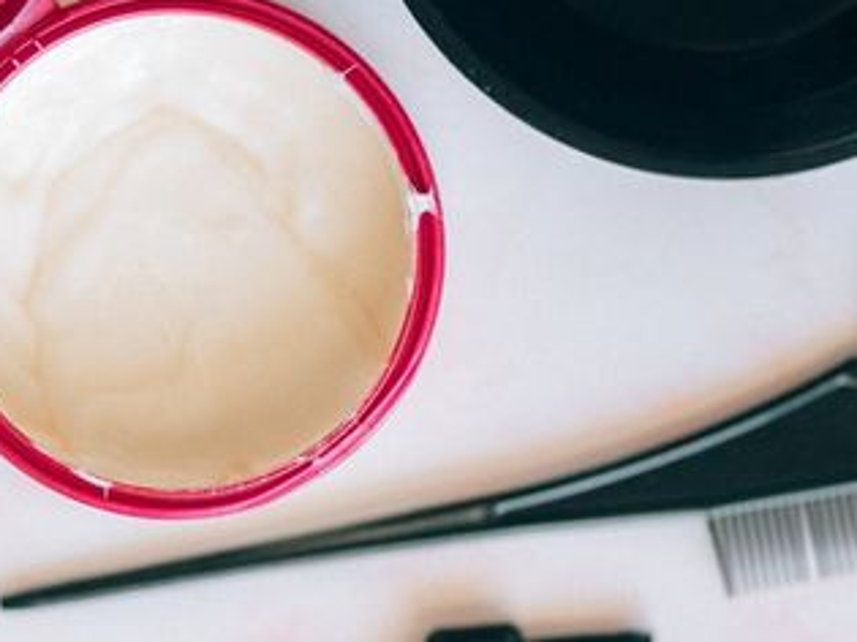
The true length of the black thin handle at pixel (273, 553), not its pixel size, is 0.10 metres.
The real-world distance between the black thin handle at pixel (273, 553) and the hair dye brush at pixel (803, 450) is approximately 0.11 metres.
A string stretched from the cream product at pixel (175, 251) to the black brush handle at pixel (681, 469) would measure 0.11 metres.
The hair dye brush appears at a camera distance of 0.56 metres.
